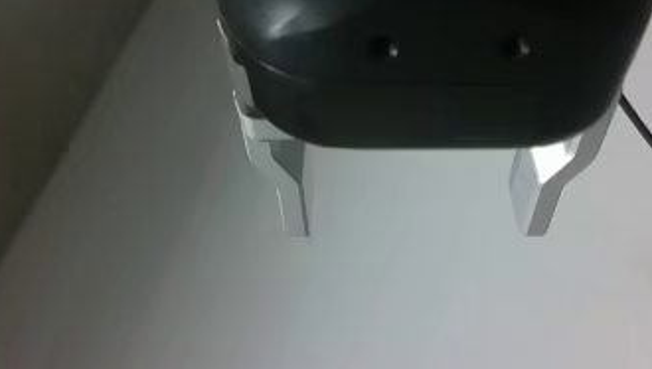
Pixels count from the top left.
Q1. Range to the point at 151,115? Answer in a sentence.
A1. The distance from the camera to the point at 151,115 is 200 cm.

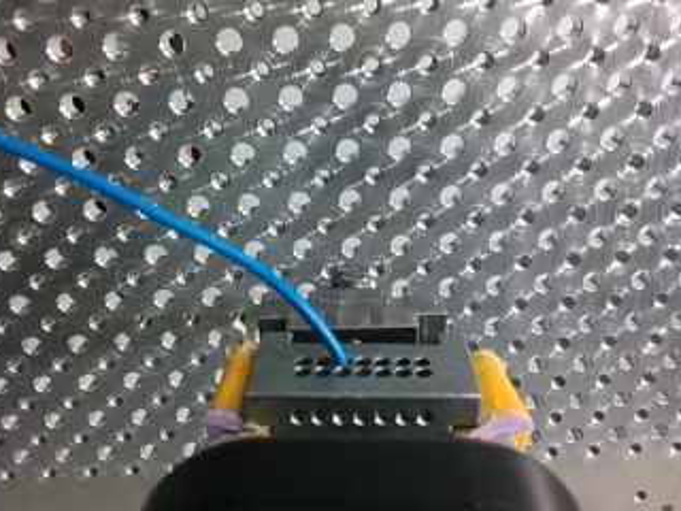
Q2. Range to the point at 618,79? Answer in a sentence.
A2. The distance from the camera to the point at 618,79 is 24 cm.

